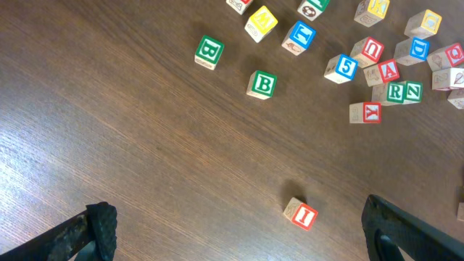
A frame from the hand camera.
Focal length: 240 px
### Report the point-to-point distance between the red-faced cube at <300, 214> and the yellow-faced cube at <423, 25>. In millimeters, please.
343 millimetres.

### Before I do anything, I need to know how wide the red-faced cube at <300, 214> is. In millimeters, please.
41 millimetres.

